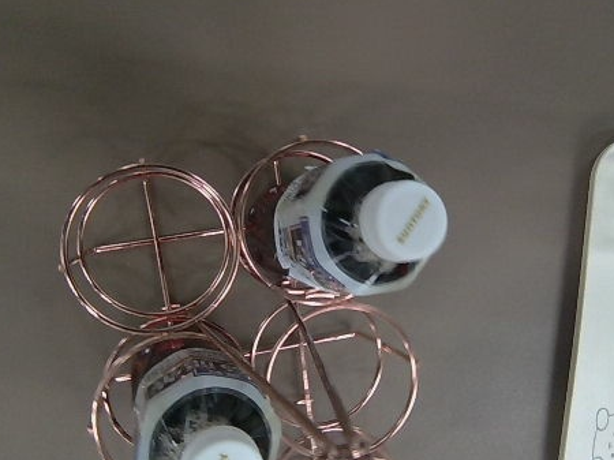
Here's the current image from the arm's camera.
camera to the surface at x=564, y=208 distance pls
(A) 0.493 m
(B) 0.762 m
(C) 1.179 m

(A) 0.493 m

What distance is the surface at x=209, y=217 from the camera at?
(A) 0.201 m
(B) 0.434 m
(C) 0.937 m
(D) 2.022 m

(B) 0.434 m

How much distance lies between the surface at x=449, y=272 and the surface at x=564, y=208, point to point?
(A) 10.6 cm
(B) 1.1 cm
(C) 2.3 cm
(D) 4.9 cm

(A) 10.6 cm

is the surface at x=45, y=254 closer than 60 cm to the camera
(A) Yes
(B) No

(A) Yes

